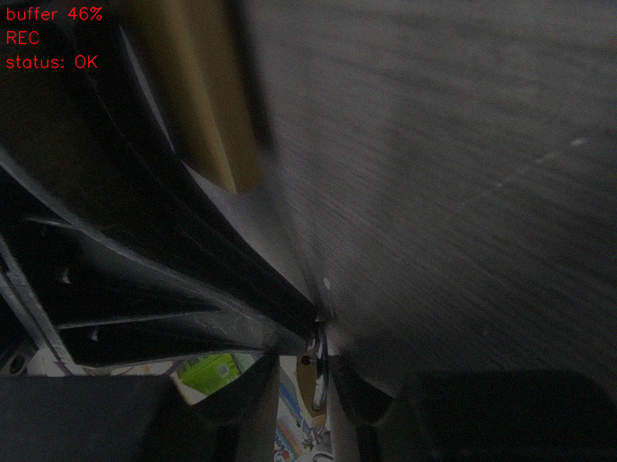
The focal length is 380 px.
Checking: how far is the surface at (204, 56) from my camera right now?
Close to 0.077 metres.

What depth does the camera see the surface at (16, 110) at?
The camera is 0.066 metres from the surface at (16, 110).

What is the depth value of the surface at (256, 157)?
The camera is 0.100 metres from the surface at (256, 157).

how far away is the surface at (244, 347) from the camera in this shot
About 0.129 metres from the camera.

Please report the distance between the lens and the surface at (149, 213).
Approximately 0.097 metres.

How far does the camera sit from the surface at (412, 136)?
That's 0.064 metres.

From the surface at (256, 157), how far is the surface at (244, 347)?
Roughly 0.067 metres.

